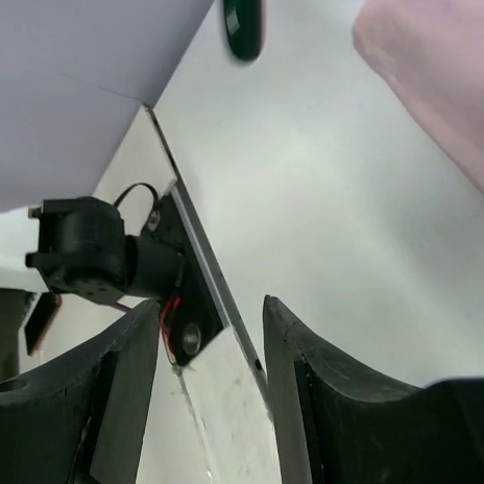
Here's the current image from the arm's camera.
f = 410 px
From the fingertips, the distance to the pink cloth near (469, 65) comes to 8 inches.
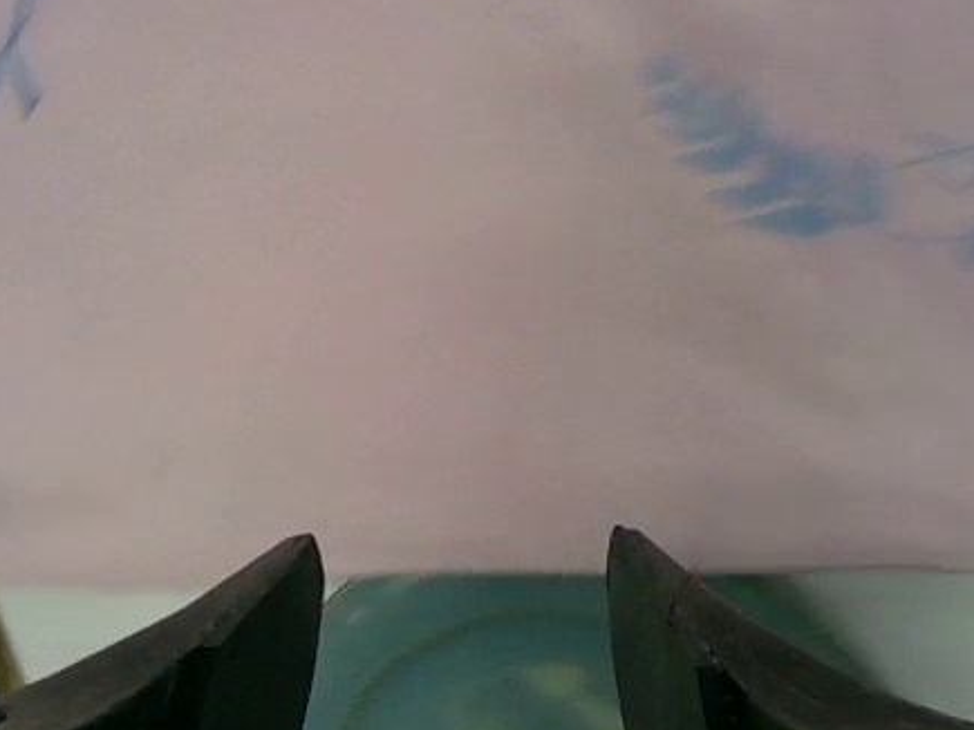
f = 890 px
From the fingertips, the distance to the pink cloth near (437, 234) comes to 6 inches.
